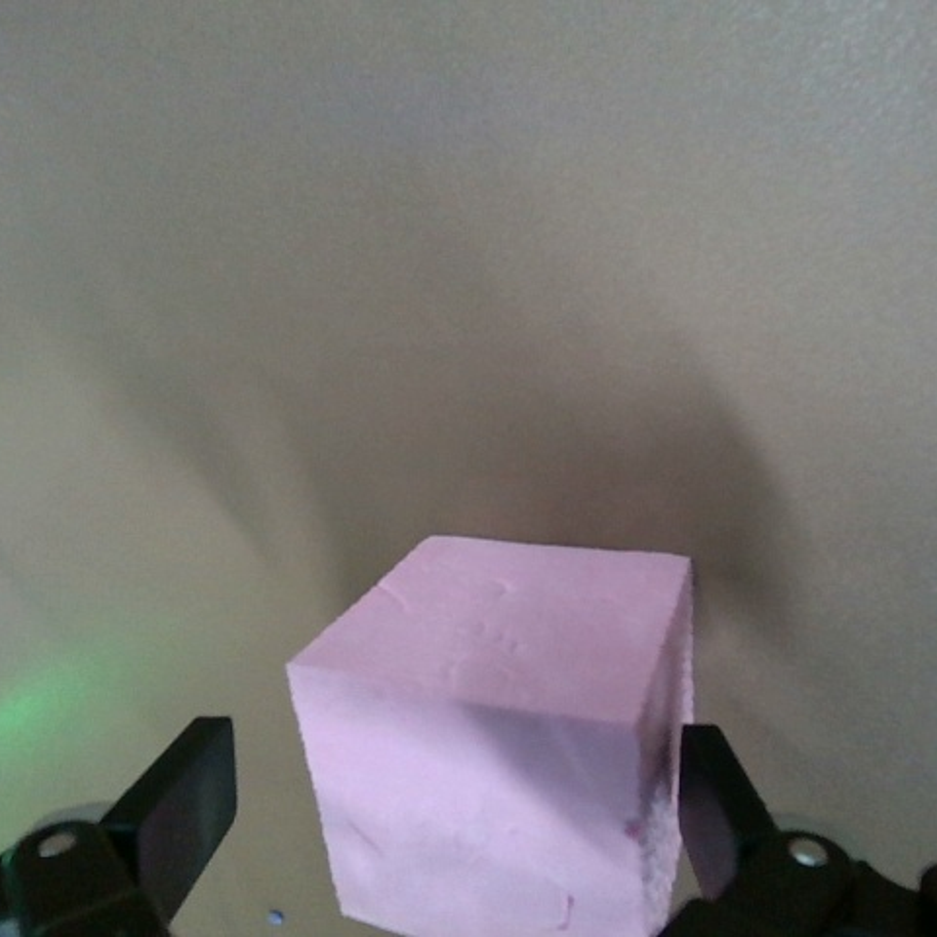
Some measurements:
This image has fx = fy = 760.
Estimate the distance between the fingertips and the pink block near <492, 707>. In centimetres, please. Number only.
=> 5.4
